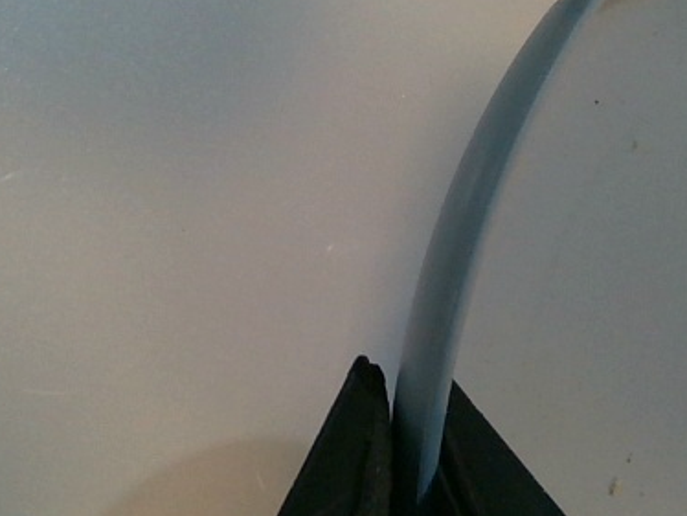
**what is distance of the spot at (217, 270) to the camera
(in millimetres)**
396mm

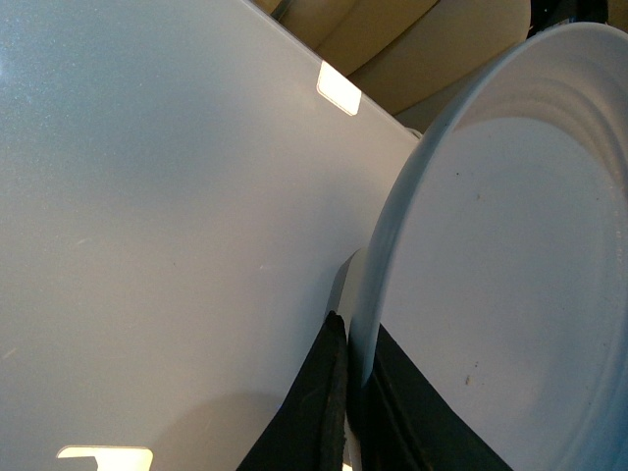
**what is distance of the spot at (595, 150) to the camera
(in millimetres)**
163mm

